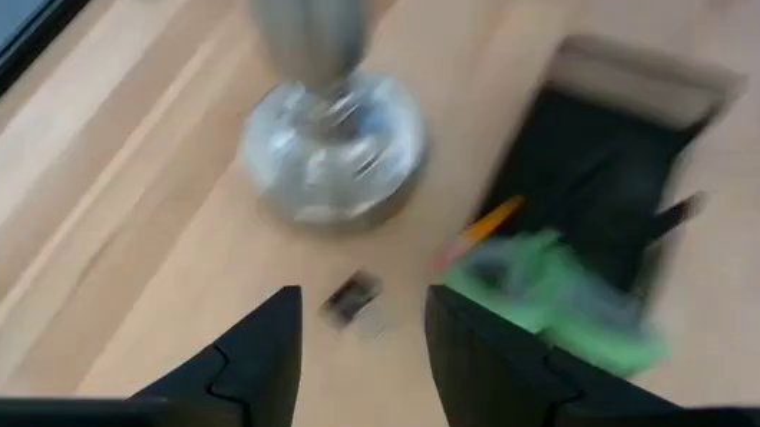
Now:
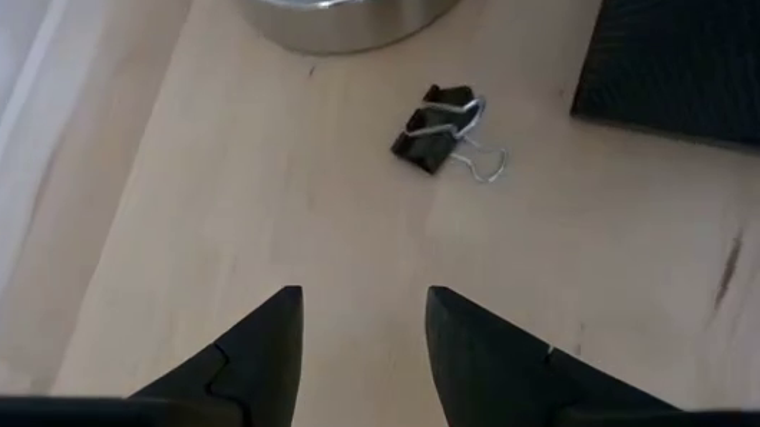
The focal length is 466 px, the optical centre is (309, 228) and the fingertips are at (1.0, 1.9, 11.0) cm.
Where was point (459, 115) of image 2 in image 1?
[360, 300]
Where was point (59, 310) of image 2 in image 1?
[80, 357]
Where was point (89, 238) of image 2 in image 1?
[114, 312]
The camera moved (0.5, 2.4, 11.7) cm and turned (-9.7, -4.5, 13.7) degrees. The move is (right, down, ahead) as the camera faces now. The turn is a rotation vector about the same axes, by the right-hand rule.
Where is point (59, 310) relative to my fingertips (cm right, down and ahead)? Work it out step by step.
In image 1: (80, 357)
Lens distortion: small
With the camera's turn undone = (80, 357) rotated by (9.7, 4.5, -13.7) degrees = (156, 315)
Disparity in x = 156 − 59 = 97 px
Pixels from centre = 156 − 309 = -153 px
Depth = (focal length × move right − pixels from centre × move ahead) / disparity = (466 × 0.5 − (-153) × 11.7) / 97 = (233 − (-1790.1)) / 97 = 2023.1 / 97 = 20.9 cm
Right of the camera = (x − centre x) × depth / focal length = (59 − 309) × 20.9 / 466 = -11.2 cm
Down from the camera = (y − centre y) × depth / focal length = (310 − 228) × 20.9 / 466 = 3.7 cm
Offset = (right, down, depth) − fingertips = (-11.2, 3.7, 20.9) − (1.0, 1.9, 11.0) = (-12.2, 1.8, 9.9) cm
If I closed now, would that point be between the fingertips? no
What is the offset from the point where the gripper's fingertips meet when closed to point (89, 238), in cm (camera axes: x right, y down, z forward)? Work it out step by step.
In image 1: (114, 312)
Lens distortion: small
With the camera's turn undone = (114, 312) rotated by (9.7, 4.5, -13.7) degrees = (174, 269)
Disparity in x = 174 − 89 = 85 px
Pixels from centre = 174 − 309 = -135 px
Depth = (focal length × move right − pixels from centre × move ahead) / disparity = (466 × 0.5 − (-135) × 11.7) / 85 = (233 − (-1579.5)) / 85 = 1812.5 / 85 = 21.3 cm
Right of the camera = (x − centre x) × depth / focal length = (89 − 309) × 21.3 / 466 = -10.1 cm
Down from the camera = (y − centre y) × depth / focal length = (238 − 228) × 21.3 / 466 = 0.5 cm
Offset = (right, down, depth) − fingertips = (-10.1, 0.5, 21.3) − (1.0, 1.9, 11.0) = (-11.1, -1.4, 10.3) cm
If I closed now, would that point be between the fingertips? no
